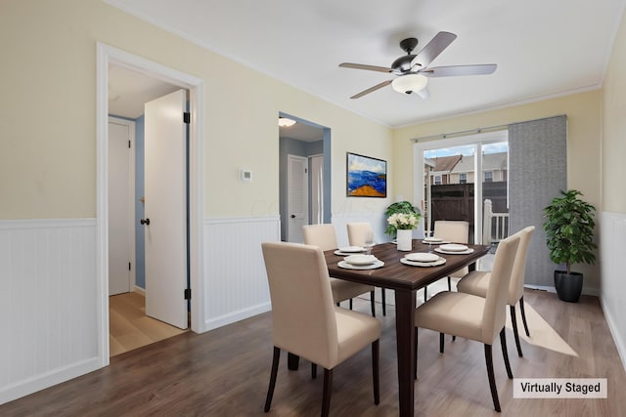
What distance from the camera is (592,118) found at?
3557 millimetres

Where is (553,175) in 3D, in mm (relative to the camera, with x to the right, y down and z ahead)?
(3020, -418, 3723)

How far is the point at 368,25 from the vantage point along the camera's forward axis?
2.32 meters

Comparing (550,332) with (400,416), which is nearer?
(400,416)

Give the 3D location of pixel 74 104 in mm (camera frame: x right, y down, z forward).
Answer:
(-1522, -663, 1892)

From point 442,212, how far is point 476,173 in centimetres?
89

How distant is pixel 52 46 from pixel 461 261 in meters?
2.89

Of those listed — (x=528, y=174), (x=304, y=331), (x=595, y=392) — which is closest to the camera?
(x=304, y=331)

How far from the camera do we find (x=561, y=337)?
7.86 feet

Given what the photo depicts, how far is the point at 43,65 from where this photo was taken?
1774 mm

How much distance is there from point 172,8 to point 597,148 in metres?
4.65

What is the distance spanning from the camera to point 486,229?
15.0 feet

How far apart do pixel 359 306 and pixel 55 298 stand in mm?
2522

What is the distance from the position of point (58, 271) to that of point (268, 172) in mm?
1885

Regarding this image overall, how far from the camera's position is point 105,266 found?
6.59ft

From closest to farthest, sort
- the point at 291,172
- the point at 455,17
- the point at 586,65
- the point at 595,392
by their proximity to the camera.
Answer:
the point at 595,392, the point at 455,17, the point at 586,65, the point at 291,172

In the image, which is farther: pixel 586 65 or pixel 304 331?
pixel 586 65

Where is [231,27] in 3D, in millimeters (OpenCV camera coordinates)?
(-652, -1444, 2361)

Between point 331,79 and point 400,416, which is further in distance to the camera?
point 331,79

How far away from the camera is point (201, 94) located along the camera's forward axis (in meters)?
2.56

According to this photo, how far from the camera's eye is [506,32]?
2412 mm

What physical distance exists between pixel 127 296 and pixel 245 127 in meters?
2.58

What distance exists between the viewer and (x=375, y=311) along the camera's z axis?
115 inches
